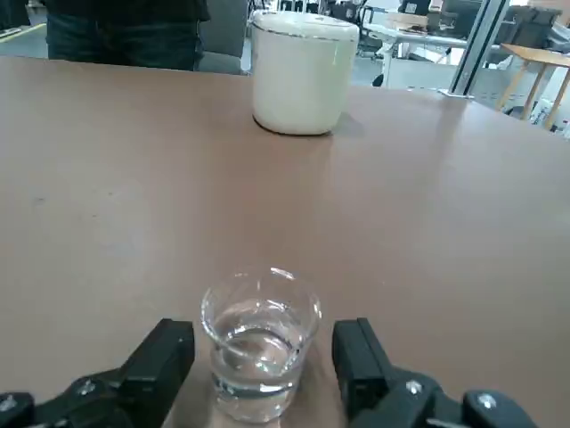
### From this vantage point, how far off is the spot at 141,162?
35.7 centimetres.

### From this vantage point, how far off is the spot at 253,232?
28.3 centimetres.

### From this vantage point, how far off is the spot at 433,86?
244.7 centimetres.

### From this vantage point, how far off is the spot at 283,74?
41.7 centimetres.

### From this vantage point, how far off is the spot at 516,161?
49.8 centimetres.

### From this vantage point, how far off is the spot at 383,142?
49.2 centimetres.

